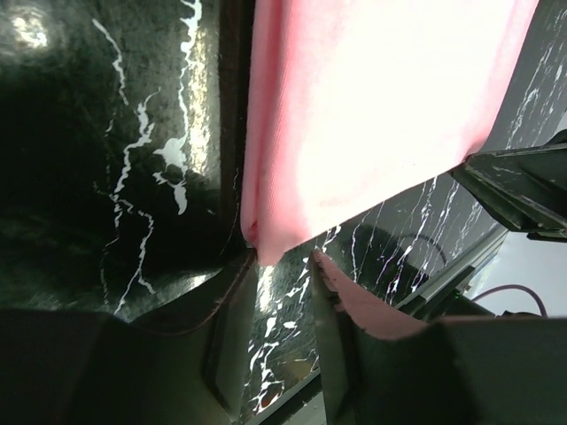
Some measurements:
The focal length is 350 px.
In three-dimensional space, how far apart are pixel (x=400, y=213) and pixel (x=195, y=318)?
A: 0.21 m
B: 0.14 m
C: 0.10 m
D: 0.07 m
A: 0.21 m
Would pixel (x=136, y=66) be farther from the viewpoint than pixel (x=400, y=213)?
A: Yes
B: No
B: No
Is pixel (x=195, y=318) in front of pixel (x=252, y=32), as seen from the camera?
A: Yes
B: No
A: Yes
